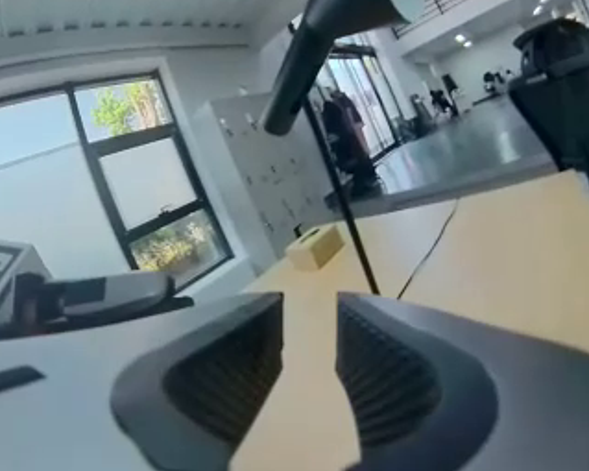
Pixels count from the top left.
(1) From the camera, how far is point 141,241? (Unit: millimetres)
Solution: 2328 mm.
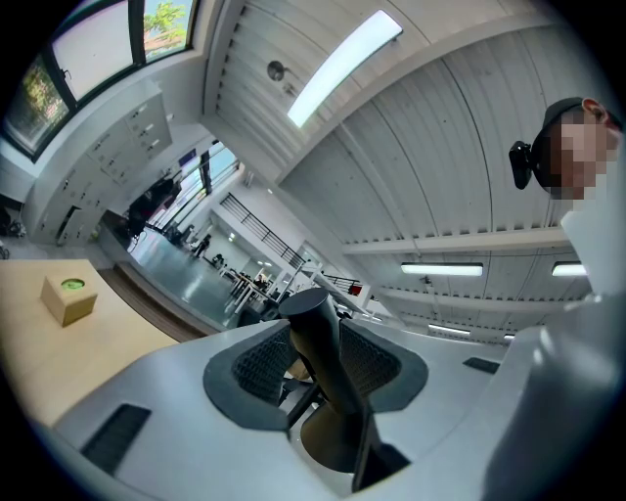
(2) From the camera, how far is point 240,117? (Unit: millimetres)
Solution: 1639 mm.
